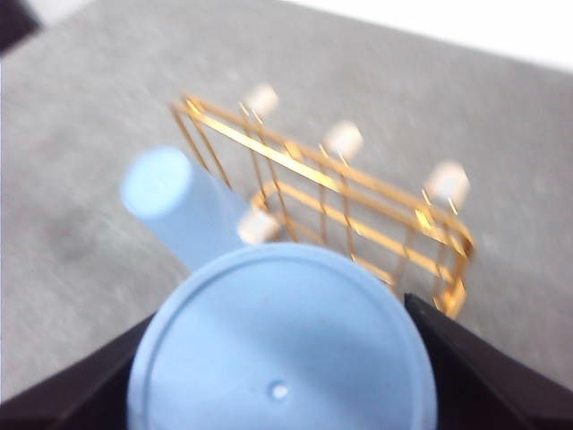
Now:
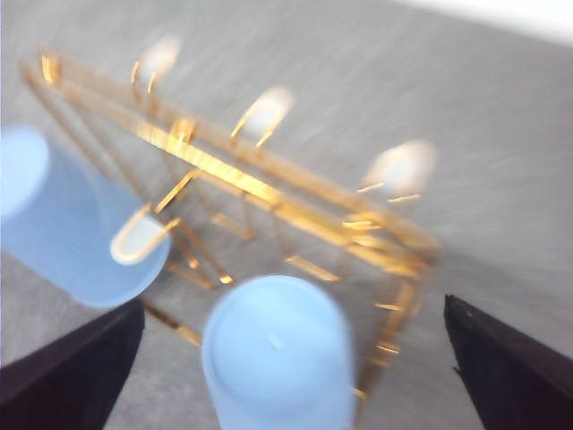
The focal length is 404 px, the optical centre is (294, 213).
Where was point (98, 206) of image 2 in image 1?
[220, 204]
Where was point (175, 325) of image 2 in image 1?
hidden
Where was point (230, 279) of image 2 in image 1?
hidden
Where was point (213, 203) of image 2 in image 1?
[292, 212]
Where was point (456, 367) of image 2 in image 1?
on the gripper
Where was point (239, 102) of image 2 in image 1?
[312, 129]
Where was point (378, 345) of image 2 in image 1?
hidden
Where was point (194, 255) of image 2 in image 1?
hidden
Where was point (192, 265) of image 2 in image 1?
hidden
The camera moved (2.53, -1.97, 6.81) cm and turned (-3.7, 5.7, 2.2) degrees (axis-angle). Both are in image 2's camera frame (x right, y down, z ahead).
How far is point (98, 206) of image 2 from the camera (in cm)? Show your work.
Same point in image 1: (220, 204)
Lens distortion: small
With the camera's turn undone = (220, 204) rotated by (3.7, -5.7, -2.2) degrees = (176, 181)
Parallax in x = 176 - 98 = 78 px
Pixels from centre = 176 - 294 = -118 px
Depth = (focal length * move right - pixels from centre * move ahead) / parallax = (404 * 2.53 - (-118) * 6.81) / 78 = (1022.12 - (-803.58)) / 78 = 1825.7 / 78 = 23.4 cm
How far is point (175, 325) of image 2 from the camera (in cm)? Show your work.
Same point in image 1: hidden, so can't triangulate
Estimated depth ~ 30.9 cm
